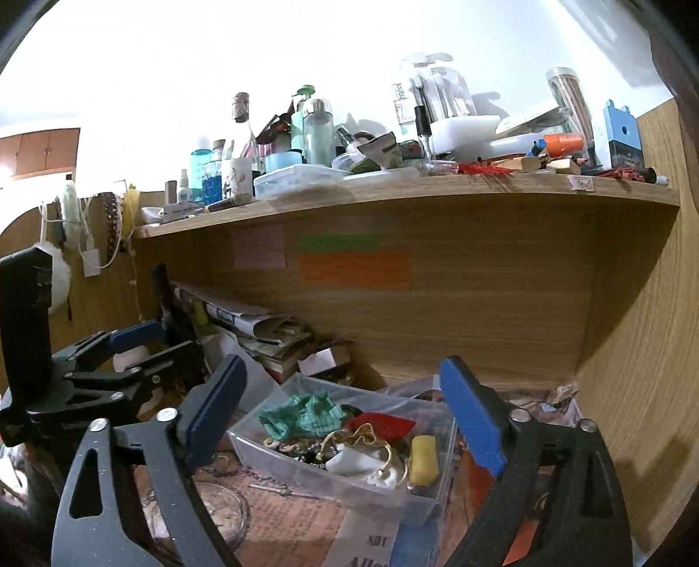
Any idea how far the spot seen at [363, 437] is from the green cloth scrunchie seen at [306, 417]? 3.7 inches
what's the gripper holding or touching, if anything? It doesn't appear to be holding anything; there's nothing gripped between the fingers.
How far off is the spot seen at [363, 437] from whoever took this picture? 10.2 inches
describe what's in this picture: A gripper with blue-padded fingers faces a clear plastic bin of small items, including a green scrunched cloth, something red and a yellow block, on a newspaper-covered surface under a wooden shelf crowded with bottles and containers, with another black gripper-like device at left.
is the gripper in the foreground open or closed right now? It's open, with a wide gap between the two blue-padded fingers.
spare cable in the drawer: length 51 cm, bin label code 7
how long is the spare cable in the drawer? The spare cable is 51 cm long.
